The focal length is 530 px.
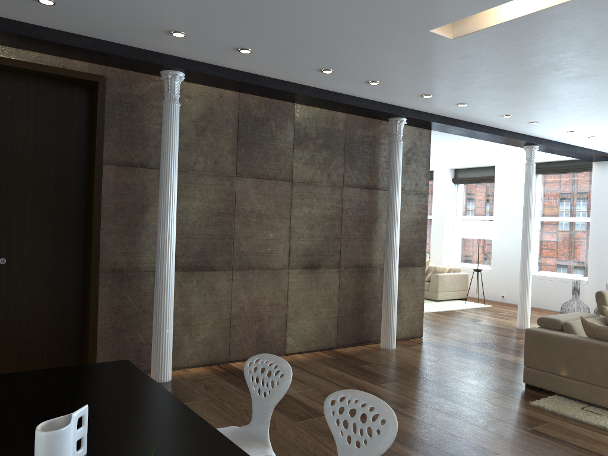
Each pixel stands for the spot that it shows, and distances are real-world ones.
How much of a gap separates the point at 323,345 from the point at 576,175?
702cm

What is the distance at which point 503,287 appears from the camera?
11288 mm

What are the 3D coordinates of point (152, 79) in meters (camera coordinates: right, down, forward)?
(-1.46, -1.43, 5.08)

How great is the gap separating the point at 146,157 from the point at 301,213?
190 cm

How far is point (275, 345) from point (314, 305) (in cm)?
68

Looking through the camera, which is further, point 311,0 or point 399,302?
point 399,302

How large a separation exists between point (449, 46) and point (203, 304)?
3383mm

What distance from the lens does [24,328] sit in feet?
15.5

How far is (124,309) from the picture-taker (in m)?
4.99

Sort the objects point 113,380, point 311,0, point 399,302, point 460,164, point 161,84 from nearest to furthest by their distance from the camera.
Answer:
point 113,380
point 311,0
point 161,84
point 399,302
point 460,164

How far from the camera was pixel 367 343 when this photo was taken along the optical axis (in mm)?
6775

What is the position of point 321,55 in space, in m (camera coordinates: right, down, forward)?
(0.15, -1.50, 4.58)

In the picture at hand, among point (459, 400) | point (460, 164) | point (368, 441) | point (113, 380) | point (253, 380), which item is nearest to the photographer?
point (368, 441)

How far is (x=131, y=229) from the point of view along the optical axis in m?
5.01

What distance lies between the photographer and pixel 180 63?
4794 millimetres

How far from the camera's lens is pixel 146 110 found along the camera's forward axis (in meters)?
5.06

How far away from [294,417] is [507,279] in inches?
328

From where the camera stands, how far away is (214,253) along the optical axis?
551 cm

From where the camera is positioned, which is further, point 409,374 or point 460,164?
point 460,164

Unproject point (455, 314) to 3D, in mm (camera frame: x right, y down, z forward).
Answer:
(2719, 1559, 9438)

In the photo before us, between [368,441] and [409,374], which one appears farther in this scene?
[409,374]

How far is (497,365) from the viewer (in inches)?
237

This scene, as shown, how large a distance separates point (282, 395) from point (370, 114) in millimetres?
4551
